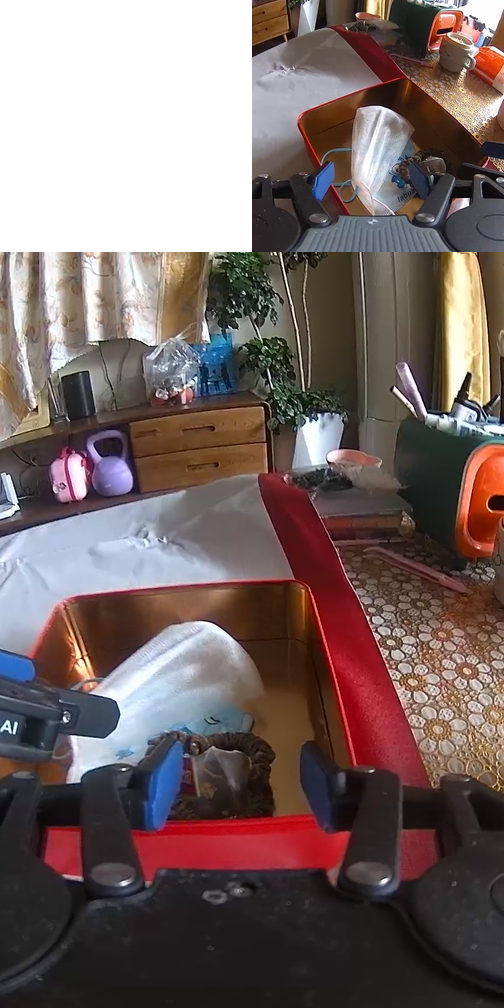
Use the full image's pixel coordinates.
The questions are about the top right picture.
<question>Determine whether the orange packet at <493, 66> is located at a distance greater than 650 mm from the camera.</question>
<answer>No</answer>
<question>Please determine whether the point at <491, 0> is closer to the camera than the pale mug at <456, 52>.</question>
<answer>No</answer>
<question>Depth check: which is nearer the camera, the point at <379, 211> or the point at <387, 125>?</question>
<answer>The point at <379, 211></answer>
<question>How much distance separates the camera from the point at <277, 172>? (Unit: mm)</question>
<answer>214 mm</answer>
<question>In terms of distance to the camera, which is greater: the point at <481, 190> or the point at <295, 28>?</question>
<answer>The point at <295, 28></answer>
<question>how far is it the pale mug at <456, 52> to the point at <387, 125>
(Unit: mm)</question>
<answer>276 mm</answer>
